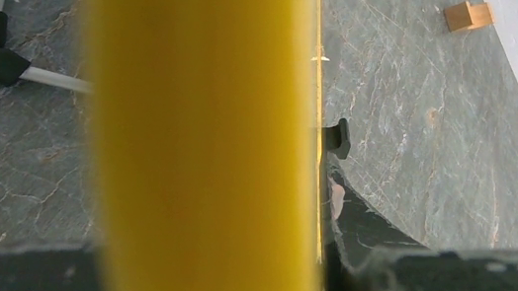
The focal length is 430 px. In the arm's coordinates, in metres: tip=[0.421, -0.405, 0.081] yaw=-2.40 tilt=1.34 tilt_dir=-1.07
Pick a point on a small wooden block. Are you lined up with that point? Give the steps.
Small wooden block: at (469, 17)
Going straight down, the gripper lands at: (205, 188)
Gap right in the image: about 0.273 m
Gap up in the image: about 0.202 m
Image right, in the arm's axes = (cos(yaw), sin(yaw)) = (cos(-2.40), sin(-2.40)) = (-0.737, -0.675)
Image up, in the arm's axes = (-sin(yaw), cos(yaw)) = (0.675, -0.737)
Move = gap right * image right + gap up * image up = 0.273 * (-0.737, -0.675) + 0.202 * (0.675, -0.737) = (-0.065, -0.333) m
Target = tip + move = (0.421, -0.405) + (-0.065, -0.333) = (0.356, -0.738) m
Length of the move = sqrt((-0.065)^2 + (-0.333)^2) = 0.339 m
Lined up (within 0.02 m)? 0.339 >= 0.02, so no
